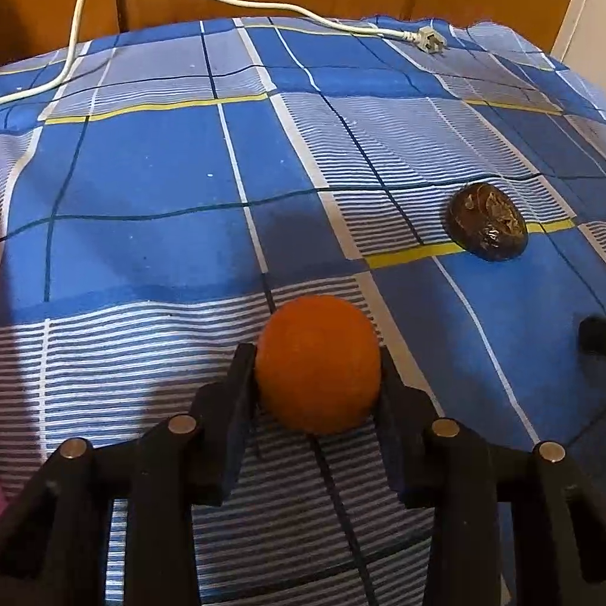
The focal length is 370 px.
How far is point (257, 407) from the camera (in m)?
0.112
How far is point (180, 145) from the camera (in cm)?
19.9
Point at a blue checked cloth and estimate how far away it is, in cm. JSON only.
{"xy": [218, 171], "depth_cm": 18.8}
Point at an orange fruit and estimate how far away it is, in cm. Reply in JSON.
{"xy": [317, 349], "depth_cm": 9.4}
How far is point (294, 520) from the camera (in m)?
0.089
